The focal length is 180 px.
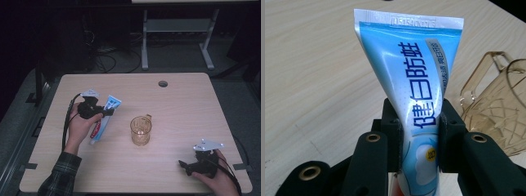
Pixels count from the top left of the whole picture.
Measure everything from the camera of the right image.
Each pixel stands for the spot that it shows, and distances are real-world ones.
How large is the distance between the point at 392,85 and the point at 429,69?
0.02 meters

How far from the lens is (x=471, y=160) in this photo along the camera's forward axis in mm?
62

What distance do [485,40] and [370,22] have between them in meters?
0.34

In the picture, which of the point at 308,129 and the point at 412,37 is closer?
the point at 412,37

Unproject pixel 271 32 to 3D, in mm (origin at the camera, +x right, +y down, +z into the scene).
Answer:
(-180, -95, 258)

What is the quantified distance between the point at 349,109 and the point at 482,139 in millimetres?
170

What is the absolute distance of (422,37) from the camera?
0.09 meters

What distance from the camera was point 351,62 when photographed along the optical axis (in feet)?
0.84

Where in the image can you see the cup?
(521,101)

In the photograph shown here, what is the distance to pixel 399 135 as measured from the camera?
78 millimetres

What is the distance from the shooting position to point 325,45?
264 mm

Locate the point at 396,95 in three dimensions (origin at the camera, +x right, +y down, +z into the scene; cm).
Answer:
(0.0, -0.1, 8.3)

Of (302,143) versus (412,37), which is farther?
(302,143)

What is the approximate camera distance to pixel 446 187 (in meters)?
0.19

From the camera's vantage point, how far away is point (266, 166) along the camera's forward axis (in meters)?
0.17

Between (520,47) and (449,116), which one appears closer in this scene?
(449,116)

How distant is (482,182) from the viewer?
0.175 feet

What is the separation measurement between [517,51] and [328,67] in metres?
0.37
